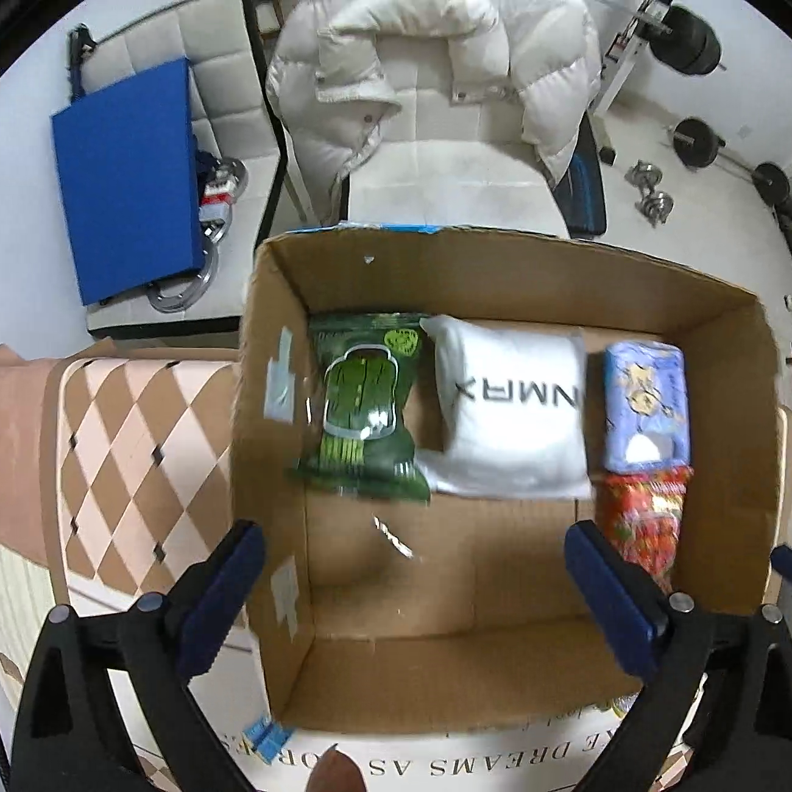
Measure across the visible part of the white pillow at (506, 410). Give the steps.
Physical span ≈ 10.3 cm
Edge pixels: (503, 498), (509, 330)
Span in pixels = √((509 - 503)² + (498 - 330)²) = 168 px
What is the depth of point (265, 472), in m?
0.177
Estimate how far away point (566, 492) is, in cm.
23.6
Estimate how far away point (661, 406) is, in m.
0.229
